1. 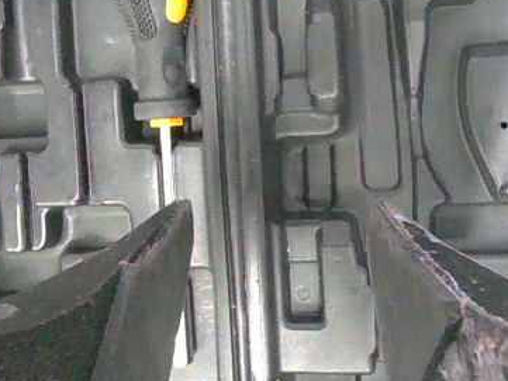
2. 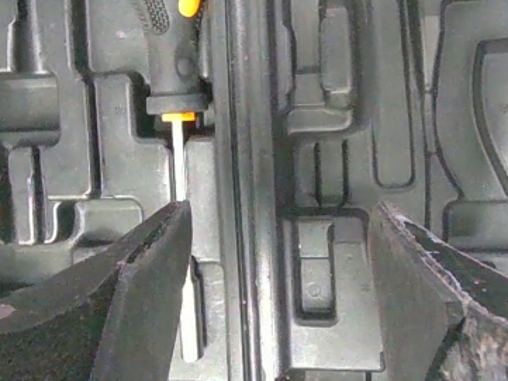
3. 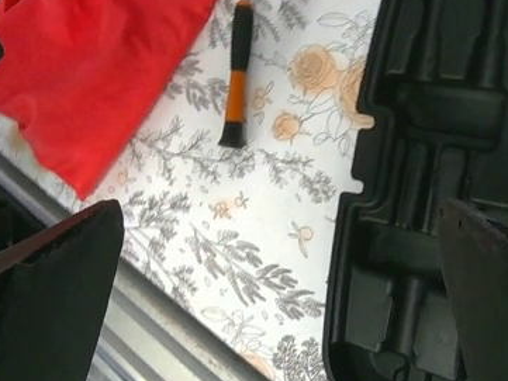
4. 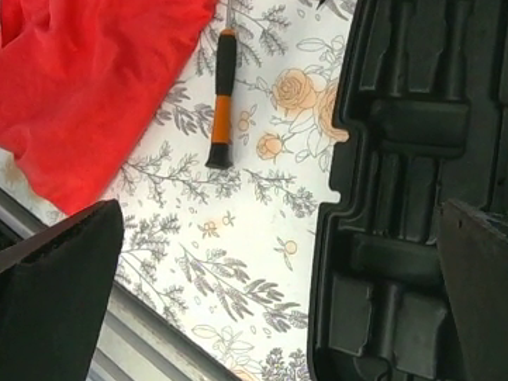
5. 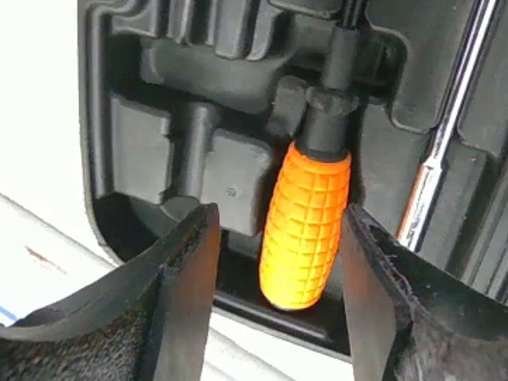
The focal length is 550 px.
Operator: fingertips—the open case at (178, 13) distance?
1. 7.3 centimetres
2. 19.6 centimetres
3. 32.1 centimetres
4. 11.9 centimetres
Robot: 1. 7.3 centimetres
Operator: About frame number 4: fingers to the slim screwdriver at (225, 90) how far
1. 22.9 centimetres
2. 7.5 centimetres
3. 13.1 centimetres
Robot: 1. 22.9 centimetres
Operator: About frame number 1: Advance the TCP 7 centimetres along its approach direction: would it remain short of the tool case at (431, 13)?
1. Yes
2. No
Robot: 1. Yes
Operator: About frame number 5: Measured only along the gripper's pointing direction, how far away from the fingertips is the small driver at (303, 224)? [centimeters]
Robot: 1.6 centimetres.
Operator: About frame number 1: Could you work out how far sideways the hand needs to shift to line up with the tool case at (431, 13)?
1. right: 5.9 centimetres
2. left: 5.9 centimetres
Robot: 1. right: 5.9 centimetres
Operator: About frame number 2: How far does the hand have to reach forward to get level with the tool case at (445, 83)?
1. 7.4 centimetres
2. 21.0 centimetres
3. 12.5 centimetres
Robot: 1. 7.4 centimetres
